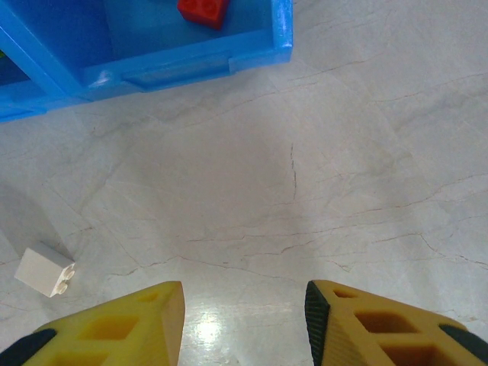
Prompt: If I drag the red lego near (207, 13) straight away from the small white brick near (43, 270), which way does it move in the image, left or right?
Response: right

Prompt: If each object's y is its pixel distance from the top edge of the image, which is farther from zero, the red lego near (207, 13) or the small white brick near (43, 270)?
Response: the small white brick

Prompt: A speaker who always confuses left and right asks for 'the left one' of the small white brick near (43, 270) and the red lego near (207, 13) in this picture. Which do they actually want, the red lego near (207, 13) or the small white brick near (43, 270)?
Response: the red lego

